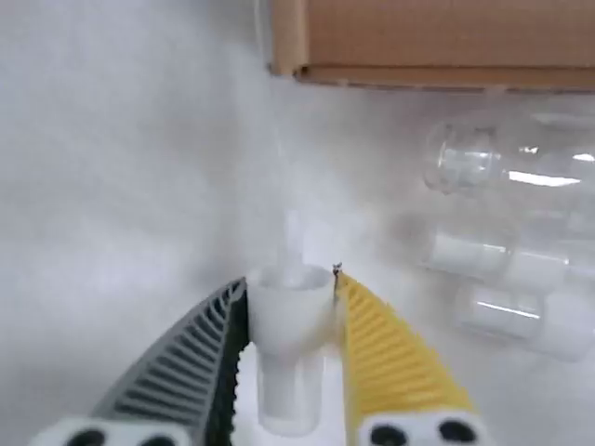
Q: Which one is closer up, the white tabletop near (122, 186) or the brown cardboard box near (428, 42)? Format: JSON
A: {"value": "brown cardboard box"}
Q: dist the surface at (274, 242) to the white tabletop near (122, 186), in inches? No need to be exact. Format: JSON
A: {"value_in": 2}
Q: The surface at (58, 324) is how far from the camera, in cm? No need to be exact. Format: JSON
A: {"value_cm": 15}
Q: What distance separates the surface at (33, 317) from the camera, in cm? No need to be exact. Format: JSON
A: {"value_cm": 15}
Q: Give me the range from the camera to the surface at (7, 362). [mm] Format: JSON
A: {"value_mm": 152}
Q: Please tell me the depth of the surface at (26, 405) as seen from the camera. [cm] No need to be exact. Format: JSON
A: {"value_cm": 16}
